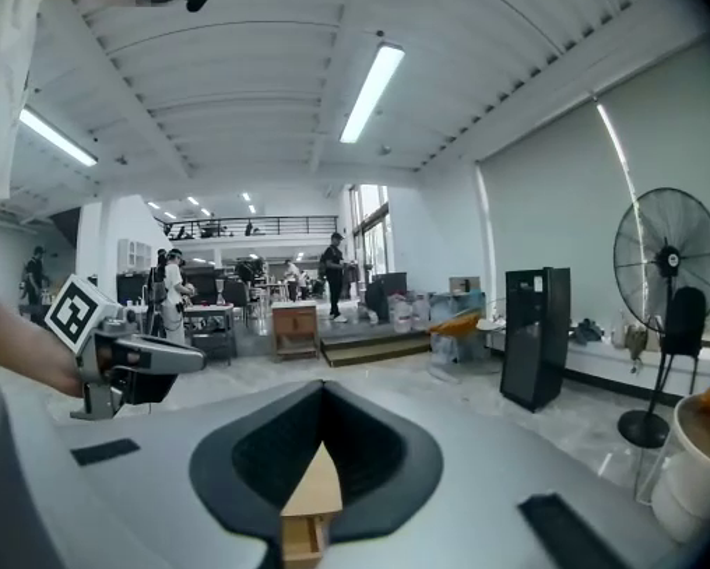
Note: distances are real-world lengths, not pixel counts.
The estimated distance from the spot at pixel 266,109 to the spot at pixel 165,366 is 9.0 feet.
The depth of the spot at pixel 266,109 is 5.8 feet.
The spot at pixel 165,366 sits 0.5 feet from the camera.
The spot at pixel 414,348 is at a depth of 10.1 feet.
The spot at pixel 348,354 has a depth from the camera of 9.5 feet.
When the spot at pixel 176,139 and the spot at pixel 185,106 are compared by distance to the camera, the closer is the spot at pixel 185,106.
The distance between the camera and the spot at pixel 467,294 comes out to 8.7 feet.
